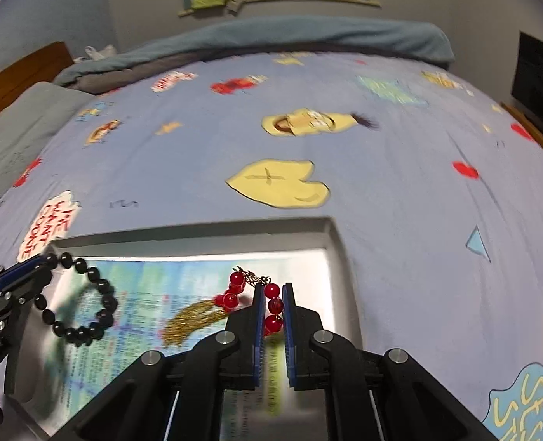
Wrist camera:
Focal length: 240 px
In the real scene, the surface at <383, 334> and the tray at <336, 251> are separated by 0.06 m, point to point.
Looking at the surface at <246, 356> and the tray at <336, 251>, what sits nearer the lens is the surface at <246, 356>.
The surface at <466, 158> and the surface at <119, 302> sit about 0.42 m from each other.
